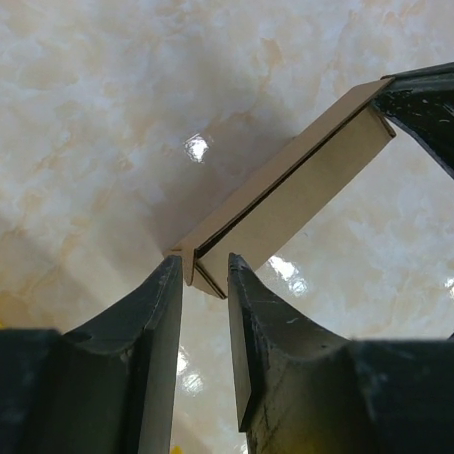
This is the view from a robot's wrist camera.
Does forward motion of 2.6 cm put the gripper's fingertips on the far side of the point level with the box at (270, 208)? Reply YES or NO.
NO
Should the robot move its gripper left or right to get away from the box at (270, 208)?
left
